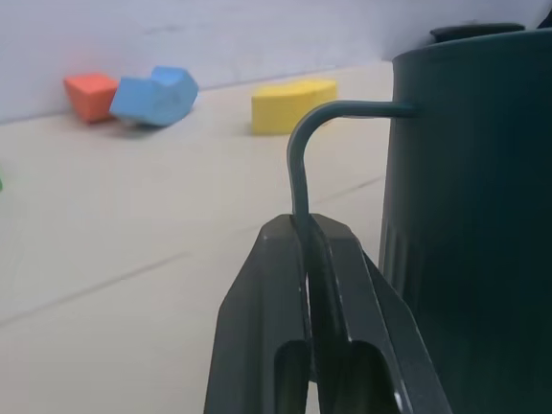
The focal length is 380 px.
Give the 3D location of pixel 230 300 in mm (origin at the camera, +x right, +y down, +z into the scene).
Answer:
(-8, 17, 68)

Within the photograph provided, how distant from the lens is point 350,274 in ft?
0.224

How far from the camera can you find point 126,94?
42.0cm

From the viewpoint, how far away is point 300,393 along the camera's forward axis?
0.063 metres

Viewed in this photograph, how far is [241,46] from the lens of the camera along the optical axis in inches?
25.11

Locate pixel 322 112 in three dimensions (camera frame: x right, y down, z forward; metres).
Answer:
(0.011, -0.023, 0.092)

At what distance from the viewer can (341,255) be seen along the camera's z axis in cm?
7.3

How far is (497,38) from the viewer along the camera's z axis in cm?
7.3

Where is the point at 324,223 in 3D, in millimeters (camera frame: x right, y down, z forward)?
(11, 4, 88)

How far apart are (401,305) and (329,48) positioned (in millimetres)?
750

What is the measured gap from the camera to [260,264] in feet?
0.232

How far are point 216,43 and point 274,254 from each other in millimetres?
614

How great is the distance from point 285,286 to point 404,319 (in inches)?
0.84

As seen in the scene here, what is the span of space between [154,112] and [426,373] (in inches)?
16.64

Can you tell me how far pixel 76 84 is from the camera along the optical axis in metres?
0.455

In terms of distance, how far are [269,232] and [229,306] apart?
2.1cm

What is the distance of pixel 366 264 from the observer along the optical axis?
74 mm
